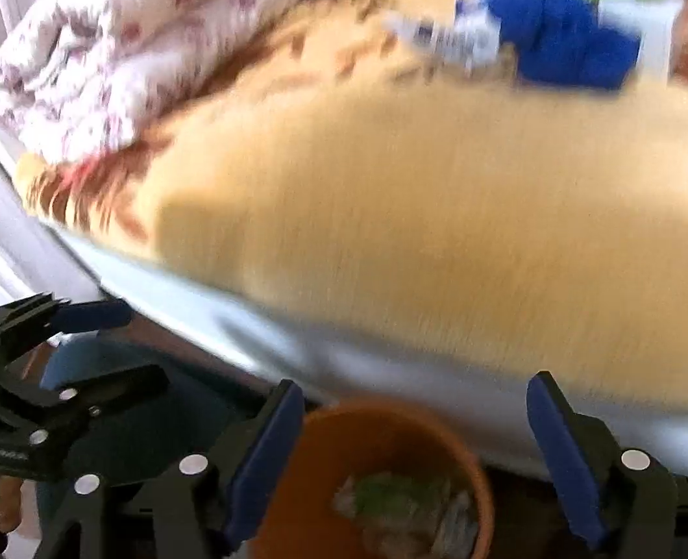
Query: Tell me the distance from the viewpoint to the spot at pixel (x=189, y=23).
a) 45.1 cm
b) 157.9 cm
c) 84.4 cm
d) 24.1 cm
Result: a)
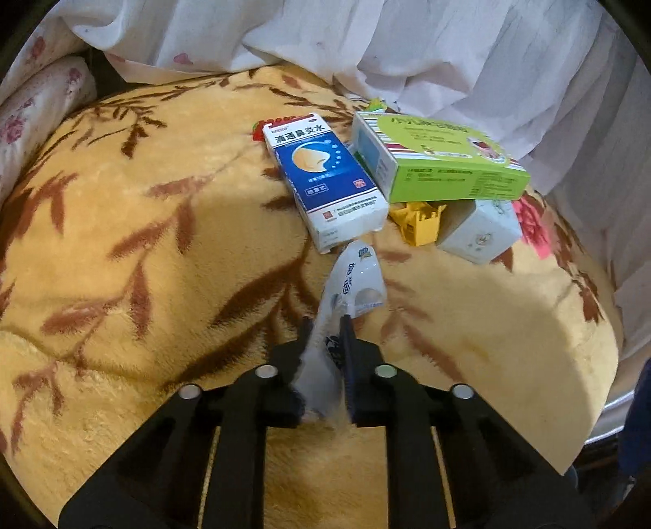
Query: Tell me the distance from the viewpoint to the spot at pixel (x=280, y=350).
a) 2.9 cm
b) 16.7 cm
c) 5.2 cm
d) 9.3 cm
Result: d)
